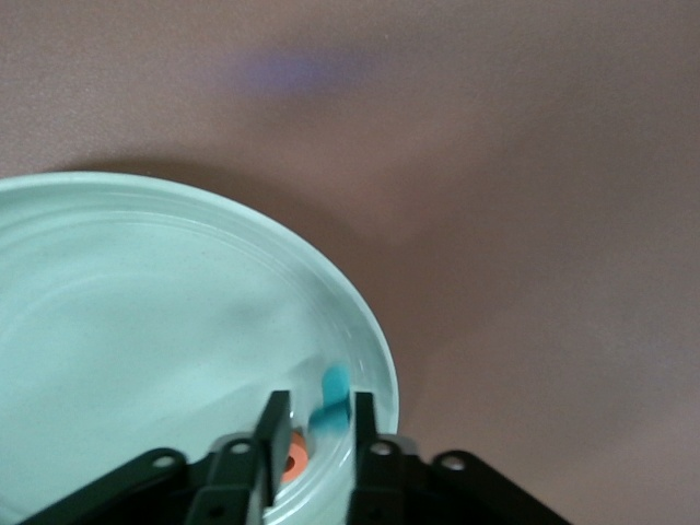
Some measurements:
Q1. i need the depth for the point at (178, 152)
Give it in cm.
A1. approx. 14.4 centimetres

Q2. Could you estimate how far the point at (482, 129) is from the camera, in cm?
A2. approx. 15.9 centimetres

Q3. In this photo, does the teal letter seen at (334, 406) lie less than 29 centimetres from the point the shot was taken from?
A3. yes

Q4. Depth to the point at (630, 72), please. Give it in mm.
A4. approx. 161 millimetres

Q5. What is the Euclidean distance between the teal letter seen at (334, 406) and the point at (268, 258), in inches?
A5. approx. 2.8 inches

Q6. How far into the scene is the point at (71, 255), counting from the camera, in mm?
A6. approx. 144 millimetres

